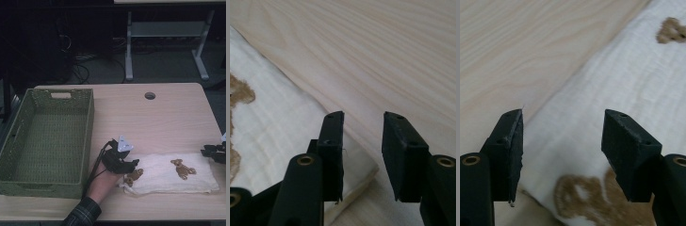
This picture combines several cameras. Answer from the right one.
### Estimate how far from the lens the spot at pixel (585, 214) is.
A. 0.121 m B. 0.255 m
A

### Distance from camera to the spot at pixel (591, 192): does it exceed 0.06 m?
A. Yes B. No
A

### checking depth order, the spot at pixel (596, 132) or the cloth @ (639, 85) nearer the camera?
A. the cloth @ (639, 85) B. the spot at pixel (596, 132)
B

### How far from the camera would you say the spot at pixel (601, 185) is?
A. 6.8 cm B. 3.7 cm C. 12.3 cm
C

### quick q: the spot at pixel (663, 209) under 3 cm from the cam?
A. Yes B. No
B

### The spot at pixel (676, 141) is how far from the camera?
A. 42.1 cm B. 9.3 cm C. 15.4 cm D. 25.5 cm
C

